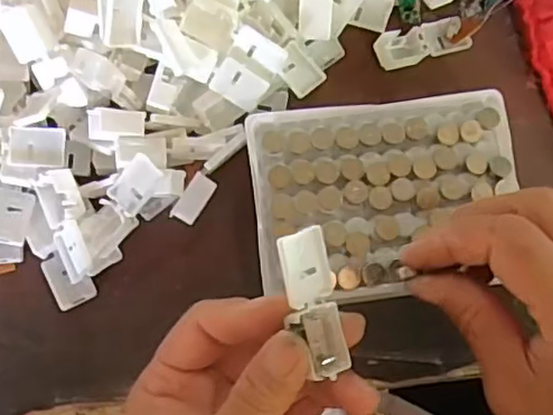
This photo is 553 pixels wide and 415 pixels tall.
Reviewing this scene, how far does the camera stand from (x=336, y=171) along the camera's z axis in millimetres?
310

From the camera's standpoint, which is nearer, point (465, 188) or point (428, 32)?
point (465, 188)

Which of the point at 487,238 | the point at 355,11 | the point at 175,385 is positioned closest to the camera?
the point at 487,238

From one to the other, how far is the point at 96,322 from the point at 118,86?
119 millimetres

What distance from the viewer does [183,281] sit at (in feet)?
1.090

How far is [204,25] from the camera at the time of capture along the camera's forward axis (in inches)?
12.88

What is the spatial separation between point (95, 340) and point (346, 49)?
8.03 inches

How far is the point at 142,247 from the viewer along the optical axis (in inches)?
13.08

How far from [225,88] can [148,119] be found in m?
0.042

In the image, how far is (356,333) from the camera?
24.9 cm

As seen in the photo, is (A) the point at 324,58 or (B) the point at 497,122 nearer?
(B) the point at 497,122

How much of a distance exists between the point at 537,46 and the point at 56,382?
0.313m

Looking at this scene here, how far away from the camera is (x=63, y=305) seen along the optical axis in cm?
32.3

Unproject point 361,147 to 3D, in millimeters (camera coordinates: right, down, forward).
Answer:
(41, -29, 315)

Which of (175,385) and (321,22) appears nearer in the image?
(175,385)

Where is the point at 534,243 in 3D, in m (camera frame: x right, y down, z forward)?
(0.086, 0.012, 0.217)

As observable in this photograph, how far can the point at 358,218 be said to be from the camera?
12.25 inches

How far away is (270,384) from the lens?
23.1 cm

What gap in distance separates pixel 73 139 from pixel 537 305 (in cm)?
24.0

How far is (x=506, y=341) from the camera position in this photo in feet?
0.780

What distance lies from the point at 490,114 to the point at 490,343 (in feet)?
0.425

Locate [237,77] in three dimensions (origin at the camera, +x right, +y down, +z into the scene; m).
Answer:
(-0.020, -0.066, 0.328)

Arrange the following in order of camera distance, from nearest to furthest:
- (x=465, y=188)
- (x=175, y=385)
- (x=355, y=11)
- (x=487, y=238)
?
(x=487, y=238) < (x=175, y=385) < (x=465, y=188) < (x=355, y=11)
